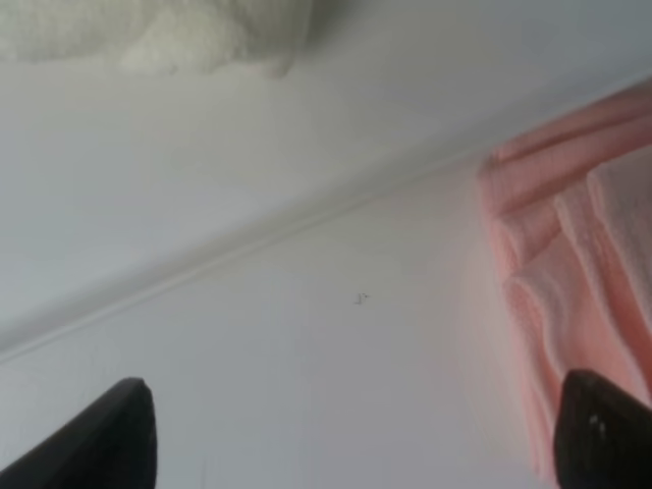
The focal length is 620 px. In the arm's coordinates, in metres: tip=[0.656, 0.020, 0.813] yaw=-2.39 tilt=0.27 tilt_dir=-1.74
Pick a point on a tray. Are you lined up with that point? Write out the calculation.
Tray: pixel (254, 144)
Where the gripper would land: (290, 286)
Error right in the picture ≈ -0.011 m
Error up in the picture ≈ 0.046 m
Picture right, in the arm's axes = (cos(yaw), sin(yaw)) = (cos(-2.39), sin(-2.39)) = (-0.731, -0.683)
Picture up, in the arm's axes = (-sin(yaw), cos(yaw)) = (0.683, -0.731)
Move = error right · picture right + error up · picture up = -0.011 · (-0.731, -0.683) + 0.046 · (0.683, -0.731) = (0.039, -0.026) m
Goal = tip + move = (0.656, 0.020) + (0.039, -0.026) = (0.695, -0.006) m
Length of the move = √(0.039² + (-0.026)²) = 0.047 m
Lined up (within 0.02 m)? 0.047 ≥ 0.02, so no
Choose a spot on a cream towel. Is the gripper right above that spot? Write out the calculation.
Cream towel: pixel (154, 35)
Where the gripper would land: (290, 286)
Error right in the picture ≈ -0.034 m
Error up in the picture ≈ 0.070 m
Picture right, in the arm's axes = (cos(yaw), sin(yaw)) = (cos(-2.39), sin(-2.39)) = (-0.731, -0.683)
Picture up, in the arm's axes = (-sin(yaw), cos(yaw)) = (0.683, -0.731)
Move = error right · picture right + error up · picture up = -0.034 · (-0.731, -0.683) + 0.070 · (0.683, -0.731) = (0.073, -0.028) m
Goal = tip + move = (0.656, 0.020) + (0.073, -0.028) = (0.729, -0.008) m
Length of the move = √(0.073² + (-0.028)²) = 0.078 m
Lined up (within 0.02 m)? 0.078 ≥ 0.02, so no
